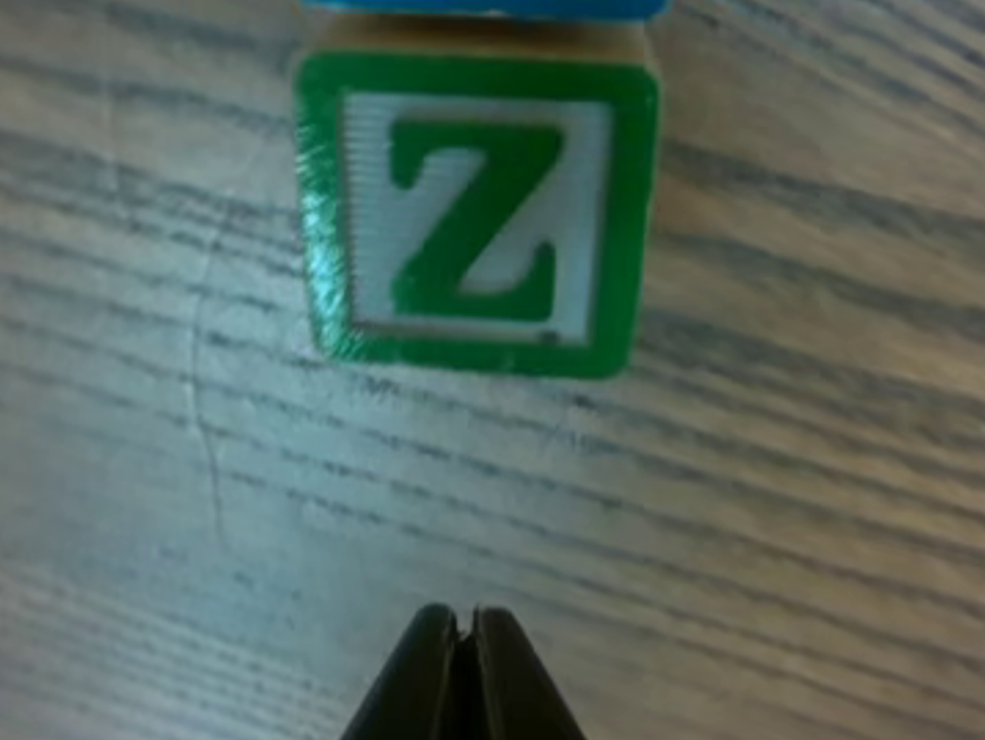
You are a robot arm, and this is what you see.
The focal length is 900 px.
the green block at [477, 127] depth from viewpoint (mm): 74
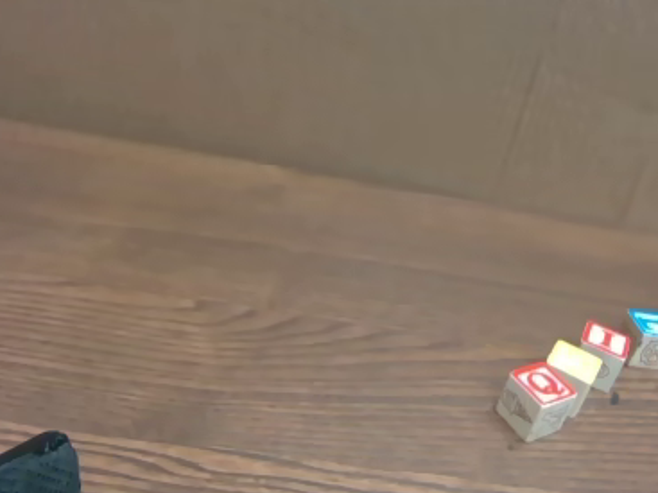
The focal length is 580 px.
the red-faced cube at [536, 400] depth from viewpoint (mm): 322
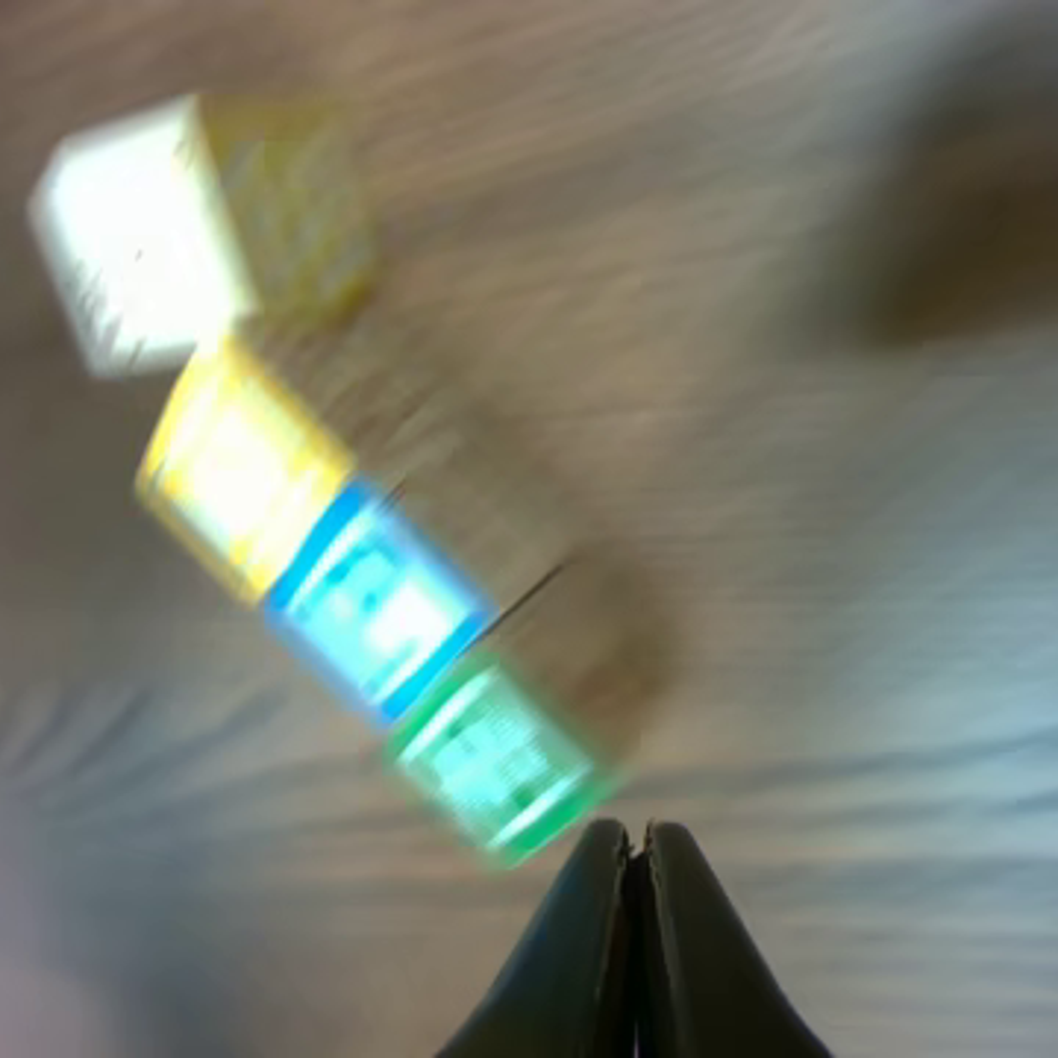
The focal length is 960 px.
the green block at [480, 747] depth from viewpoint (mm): 149
